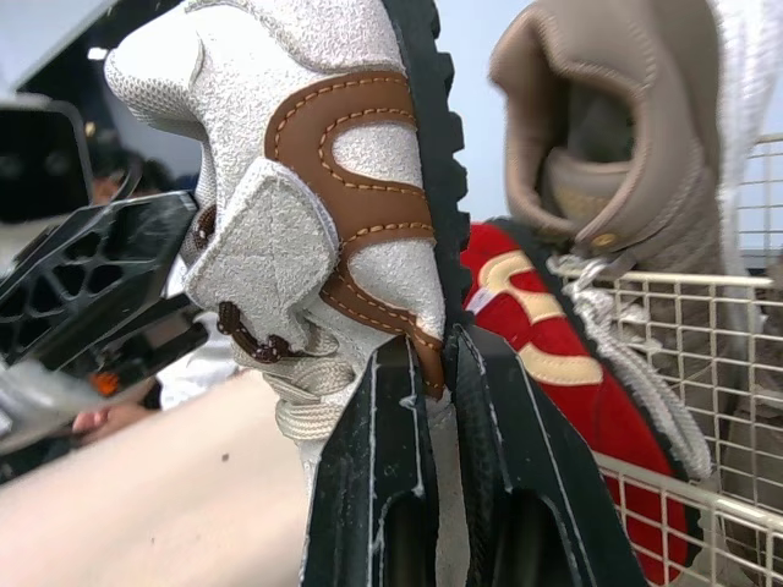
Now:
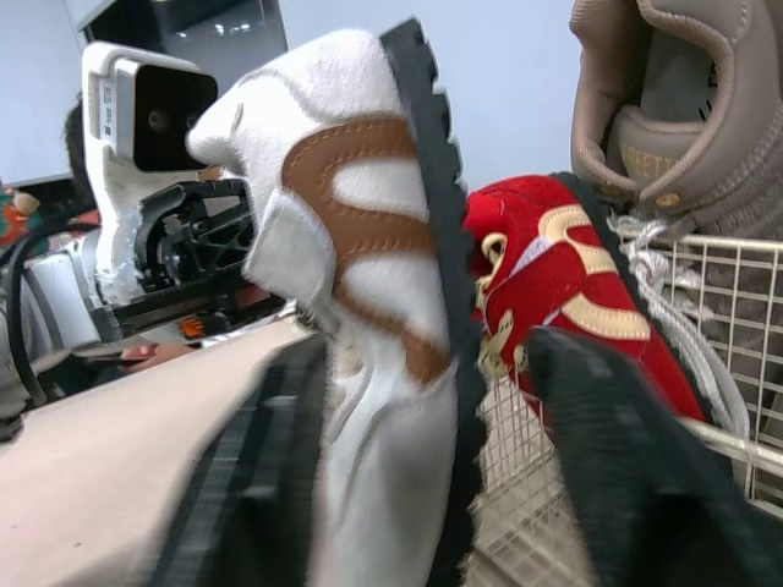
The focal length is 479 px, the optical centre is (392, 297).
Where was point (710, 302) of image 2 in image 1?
[657, 335]
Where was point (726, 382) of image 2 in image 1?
[681, 415]
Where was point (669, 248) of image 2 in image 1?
[612, 286]
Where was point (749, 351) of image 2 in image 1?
[700, 383]
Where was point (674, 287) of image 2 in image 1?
[621, 324]
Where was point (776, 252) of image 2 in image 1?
[712, 284]
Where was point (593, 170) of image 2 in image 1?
[530, 214]
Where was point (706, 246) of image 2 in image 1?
[646, 281]
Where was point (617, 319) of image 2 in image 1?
[568, 366]
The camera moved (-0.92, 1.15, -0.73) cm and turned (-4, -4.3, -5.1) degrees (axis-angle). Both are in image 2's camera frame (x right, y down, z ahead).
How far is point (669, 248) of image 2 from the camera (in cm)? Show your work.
Same point in image 1: (612, 286)
Lens distortion: small
Without the rotation = (612, 286) rotated by (4, 4.3, 5.1) degrees = (659, 273)
Shift in y = 273 − 248 = 25 px
Pixels from centre = 273 − 297 = -24 px
Depth = (focal length × move down − pixels from centre × move ahead) ÷ shift = (479 × 1.15 − (-24) × (-0.73)) ÷ 25 = (550.85 − 17.52) ÷ 25 = 533.33 ÷ 25 = 21.3 cm
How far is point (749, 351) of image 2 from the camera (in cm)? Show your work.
Same point in image 1: (700, 383)
Lens distortion: small
Without the rotation = (700, 383) rotated by (4, 4.3, 5.1) degrees = (741, 382)
Shift in y = 382 − 351 = 31 px
Pixels from centre = 382 − 297 = 85 px
Depth = (focal length × move down − pixels from centre × move ahead) ÷ shift = (479 × 1.15 − 85 × (-0.73)) ÷ 31 = (550.85 − (-62.05)) ÷ 31 = 612.9 ÷ 31 = 19.8 cm
